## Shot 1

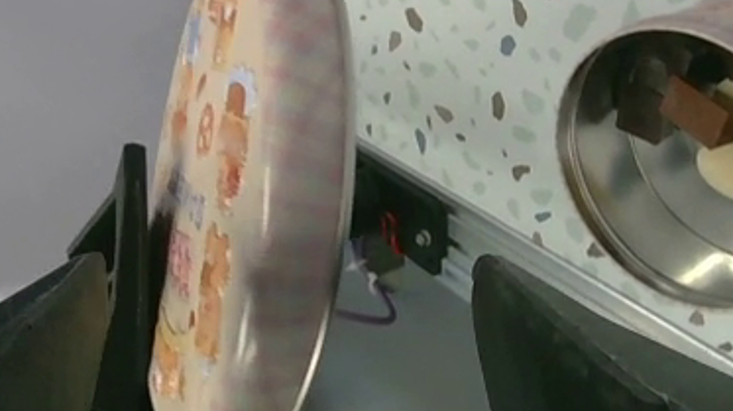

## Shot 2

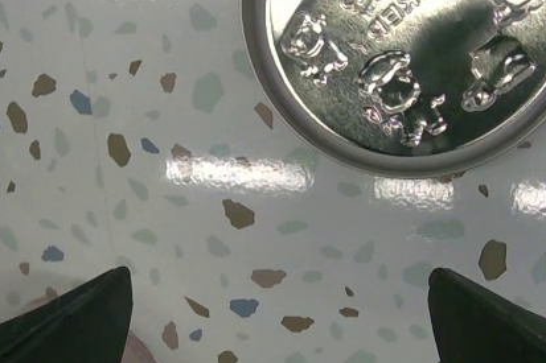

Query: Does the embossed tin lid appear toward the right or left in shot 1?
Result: left
